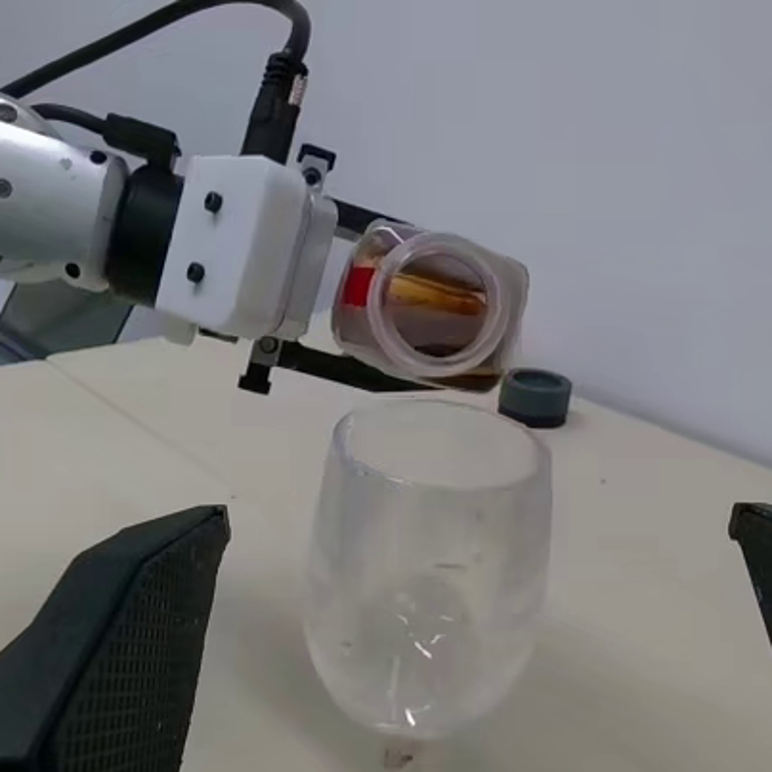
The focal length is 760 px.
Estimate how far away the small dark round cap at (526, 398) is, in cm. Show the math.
Physical size ~ 6.1 cm
Opposite edges: (499, 398), (570, 398)
Apparent size = 570 - 499 = 71 px
Depth = focal length * physical size / apparent size = 760 * 6.1 / 71 = 65.3 cm
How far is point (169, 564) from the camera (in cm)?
8.0
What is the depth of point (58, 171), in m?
0.233
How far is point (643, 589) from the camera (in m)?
0.444
